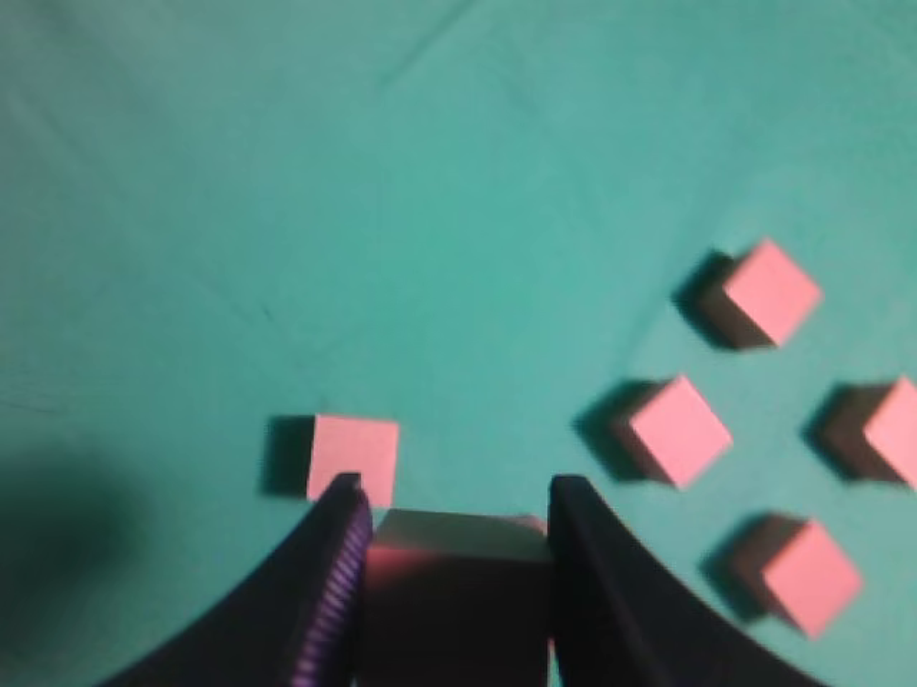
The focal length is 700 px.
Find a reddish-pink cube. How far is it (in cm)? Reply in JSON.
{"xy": [870, 432], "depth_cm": 28.8}
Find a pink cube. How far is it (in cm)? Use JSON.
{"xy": [674, 435], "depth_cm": 27.3}
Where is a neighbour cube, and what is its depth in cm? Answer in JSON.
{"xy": [456, 600], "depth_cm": 10.4}
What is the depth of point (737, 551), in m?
0.30
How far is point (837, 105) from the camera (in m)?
0.34
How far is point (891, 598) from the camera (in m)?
0.31
